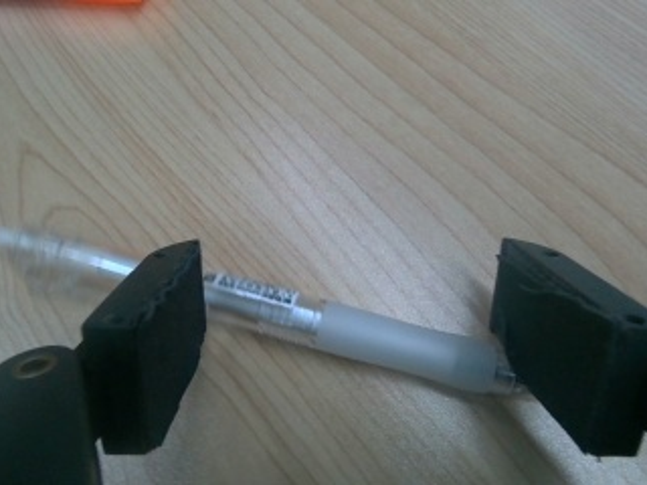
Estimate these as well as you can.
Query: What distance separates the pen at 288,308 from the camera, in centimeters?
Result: About 10.3 centimeters.
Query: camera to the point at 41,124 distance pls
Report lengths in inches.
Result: 5.8 inches, roughly.
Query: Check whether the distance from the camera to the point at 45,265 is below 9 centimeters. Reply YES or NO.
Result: NO.
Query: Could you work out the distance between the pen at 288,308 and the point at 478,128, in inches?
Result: Best guess: 3.2 inches.
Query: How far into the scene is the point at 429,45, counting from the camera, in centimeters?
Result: The camera is 15.0 centimeters from the point at 429,45.
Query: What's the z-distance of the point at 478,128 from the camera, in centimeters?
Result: The camera is 13.4 centimeters from the point at 478,128.
